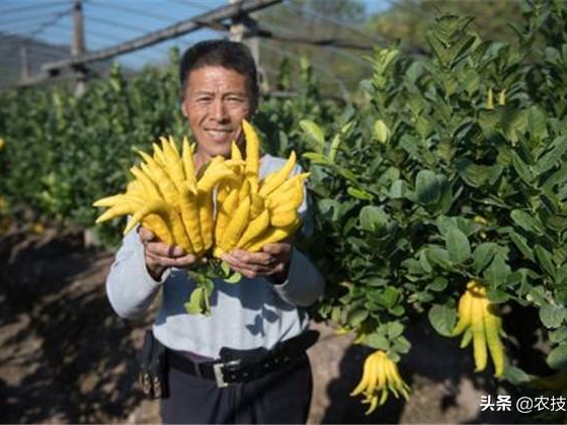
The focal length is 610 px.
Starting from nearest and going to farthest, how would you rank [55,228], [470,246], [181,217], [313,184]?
[181,217]
[470,246]
[313,184]
[55,228]

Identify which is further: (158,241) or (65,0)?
(65,0)

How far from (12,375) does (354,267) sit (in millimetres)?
3373

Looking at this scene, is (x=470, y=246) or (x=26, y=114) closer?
(x=470, y=246)

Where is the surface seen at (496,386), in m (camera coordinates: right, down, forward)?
(0.73, 0.59, 2.09)

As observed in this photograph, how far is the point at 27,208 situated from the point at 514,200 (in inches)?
297

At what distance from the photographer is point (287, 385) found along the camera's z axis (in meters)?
1.81

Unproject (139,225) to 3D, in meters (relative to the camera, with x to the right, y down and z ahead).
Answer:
(-0.31, 0.03, 1.31)

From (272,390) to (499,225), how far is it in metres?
0.79

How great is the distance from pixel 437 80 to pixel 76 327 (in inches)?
150

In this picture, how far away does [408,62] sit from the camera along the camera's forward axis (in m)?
2.01

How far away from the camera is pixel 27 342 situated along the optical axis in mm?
4680

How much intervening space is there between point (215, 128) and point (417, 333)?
2259 millimetres

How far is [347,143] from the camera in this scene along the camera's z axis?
1.65 m

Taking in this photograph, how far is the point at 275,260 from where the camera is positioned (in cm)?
125

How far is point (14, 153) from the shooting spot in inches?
290

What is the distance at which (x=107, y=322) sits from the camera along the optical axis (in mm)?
4362

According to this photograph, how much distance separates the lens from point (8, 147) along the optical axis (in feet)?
25.0

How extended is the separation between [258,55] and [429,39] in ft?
6.96

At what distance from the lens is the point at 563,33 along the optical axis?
5.88 ft

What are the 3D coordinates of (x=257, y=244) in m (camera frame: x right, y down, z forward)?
(-0.05, 0.06, 1.20)

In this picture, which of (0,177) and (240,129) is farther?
(0,177)

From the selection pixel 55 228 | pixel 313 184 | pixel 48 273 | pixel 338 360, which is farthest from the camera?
pixel 55 228
